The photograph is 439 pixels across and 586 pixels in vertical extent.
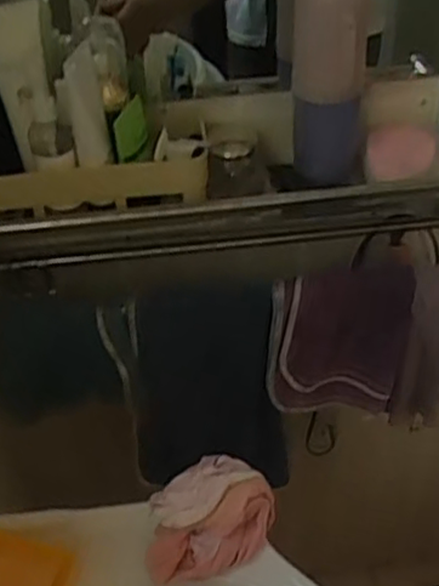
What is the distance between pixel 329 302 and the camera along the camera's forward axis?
0.81 m

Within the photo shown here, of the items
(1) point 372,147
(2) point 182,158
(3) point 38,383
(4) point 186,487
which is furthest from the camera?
(3) point 38,383

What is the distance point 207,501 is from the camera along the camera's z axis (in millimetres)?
630

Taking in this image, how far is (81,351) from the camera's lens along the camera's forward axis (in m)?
0.88

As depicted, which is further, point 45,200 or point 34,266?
point 34,266

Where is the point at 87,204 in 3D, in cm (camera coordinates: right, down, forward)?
(-12.6, -8.1, 73.9)

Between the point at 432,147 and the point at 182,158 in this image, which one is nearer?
the point at 182,158

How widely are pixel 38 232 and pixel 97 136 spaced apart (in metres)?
0.11

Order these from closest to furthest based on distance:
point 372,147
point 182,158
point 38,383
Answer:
point 182,158
point 372,147
point 38,383

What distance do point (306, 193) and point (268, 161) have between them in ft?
0.40

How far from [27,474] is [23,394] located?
21.7cm

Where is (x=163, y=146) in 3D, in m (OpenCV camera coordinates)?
(-0.050, -0.130, 0.705)

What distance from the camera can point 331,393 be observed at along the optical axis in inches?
34.60

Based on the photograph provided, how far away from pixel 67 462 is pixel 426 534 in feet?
2.29

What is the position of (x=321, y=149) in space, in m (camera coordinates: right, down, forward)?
(0.111, -0.149, 0.819)

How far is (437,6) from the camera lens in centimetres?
81.9

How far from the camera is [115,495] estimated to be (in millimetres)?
1057

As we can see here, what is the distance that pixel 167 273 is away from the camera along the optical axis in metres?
0.86

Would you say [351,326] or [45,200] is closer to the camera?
[45,200]

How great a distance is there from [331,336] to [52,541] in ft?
1.23

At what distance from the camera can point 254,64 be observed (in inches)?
56.33

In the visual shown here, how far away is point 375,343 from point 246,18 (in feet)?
2.47

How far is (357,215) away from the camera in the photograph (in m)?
0.80
